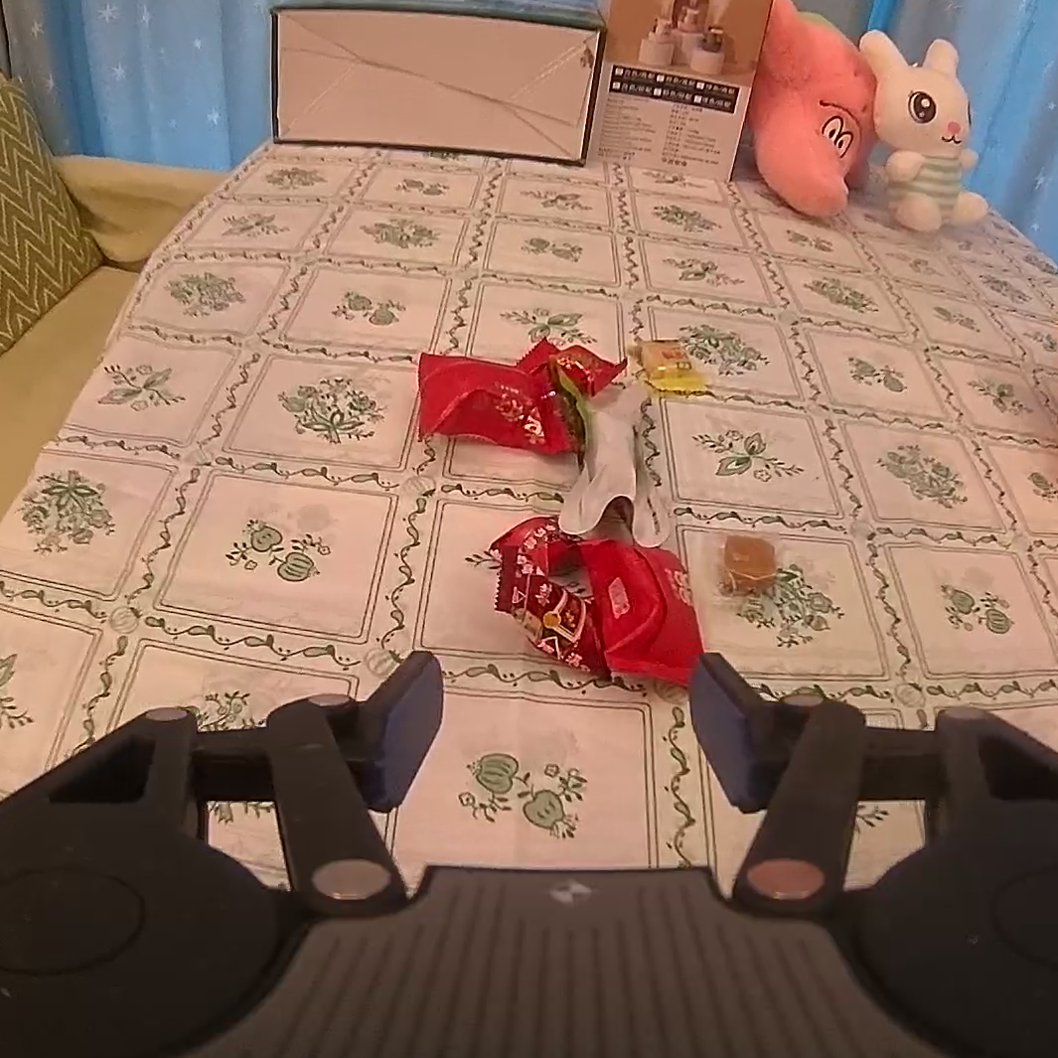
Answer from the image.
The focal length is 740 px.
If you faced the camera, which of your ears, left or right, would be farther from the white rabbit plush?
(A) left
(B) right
(B) right
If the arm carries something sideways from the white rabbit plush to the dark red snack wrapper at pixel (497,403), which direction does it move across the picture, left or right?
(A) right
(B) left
(B) left
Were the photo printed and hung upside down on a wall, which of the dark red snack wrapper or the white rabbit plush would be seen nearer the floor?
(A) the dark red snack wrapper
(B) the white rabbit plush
(B) the white rabbit plush
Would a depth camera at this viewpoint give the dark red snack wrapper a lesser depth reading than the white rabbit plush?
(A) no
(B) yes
(B) yes
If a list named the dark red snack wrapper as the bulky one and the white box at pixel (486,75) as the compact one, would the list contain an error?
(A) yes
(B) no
(A) yes
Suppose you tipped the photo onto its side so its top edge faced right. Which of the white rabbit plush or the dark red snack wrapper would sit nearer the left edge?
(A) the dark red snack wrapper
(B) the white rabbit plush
(A) the dark red snack wrapper
